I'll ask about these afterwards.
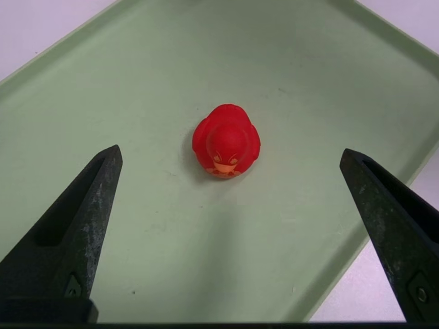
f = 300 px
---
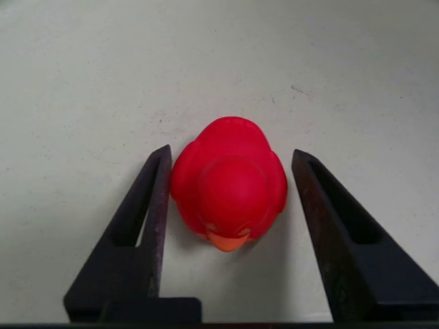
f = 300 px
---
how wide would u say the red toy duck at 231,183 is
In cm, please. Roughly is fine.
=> Somewhere near 5 cm.
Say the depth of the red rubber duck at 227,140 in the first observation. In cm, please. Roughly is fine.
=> Close to 17 cm.
